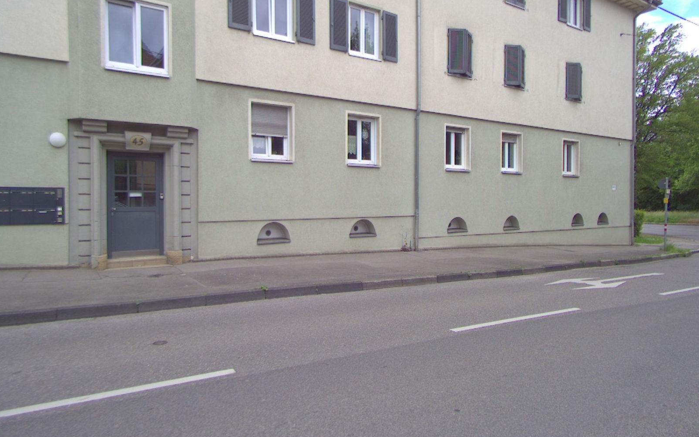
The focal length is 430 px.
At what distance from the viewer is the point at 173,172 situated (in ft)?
31.0

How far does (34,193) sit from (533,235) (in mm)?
16324

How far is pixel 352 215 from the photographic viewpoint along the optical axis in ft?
40.7

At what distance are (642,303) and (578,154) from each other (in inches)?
514

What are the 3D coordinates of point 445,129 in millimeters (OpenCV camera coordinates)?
(3508, -3147, 15982)

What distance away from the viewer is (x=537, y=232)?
1739cm

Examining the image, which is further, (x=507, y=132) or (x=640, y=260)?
(x=507, y=132)

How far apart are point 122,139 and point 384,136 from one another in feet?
23.5

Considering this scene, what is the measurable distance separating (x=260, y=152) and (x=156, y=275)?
4.11 meters

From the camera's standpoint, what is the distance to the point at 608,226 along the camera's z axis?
66.9ft

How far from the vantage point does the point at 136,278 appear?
7.69m

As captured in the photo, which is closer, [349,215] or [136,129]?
[136,129]

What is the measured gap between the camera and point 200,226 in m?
9.95

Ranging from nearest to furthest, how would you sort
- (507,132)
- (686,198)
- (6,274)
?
(6,274), (507,132), (686,198)

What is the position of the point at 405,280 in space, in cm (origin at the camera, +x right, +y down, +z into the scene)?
(115, 122, 905)

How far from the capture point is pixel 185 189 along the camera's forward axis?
973cm

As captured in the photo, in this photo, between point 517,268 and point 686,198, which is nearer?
point 517,268

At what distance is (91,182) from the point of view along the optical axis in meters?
8.54

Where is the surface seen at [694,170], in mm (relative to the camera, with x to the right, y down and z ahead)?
(40037, -5383, 52079)

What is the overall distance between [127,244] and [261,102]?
15.0ft

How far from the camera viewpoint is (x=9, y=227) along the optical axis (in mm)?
7876

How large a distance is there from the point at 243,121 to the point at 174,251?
3403 mm

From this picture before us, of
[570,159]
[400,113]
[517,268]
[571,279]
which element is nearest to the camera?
[571,279]
